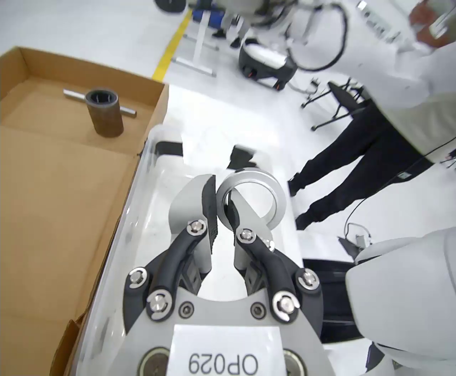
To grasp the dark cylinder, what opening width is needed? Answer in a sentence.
The width across the dark cylinder works out to 49 millimetres.
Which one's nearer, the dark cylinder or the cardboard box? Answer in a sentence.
When the dark cylinder and the cardboard box are compared by distance to the camera, the closer is the cardboard box.
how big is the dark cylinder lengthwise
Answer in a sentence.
The actual length of the dark cylinder is close to 83 millimetres.
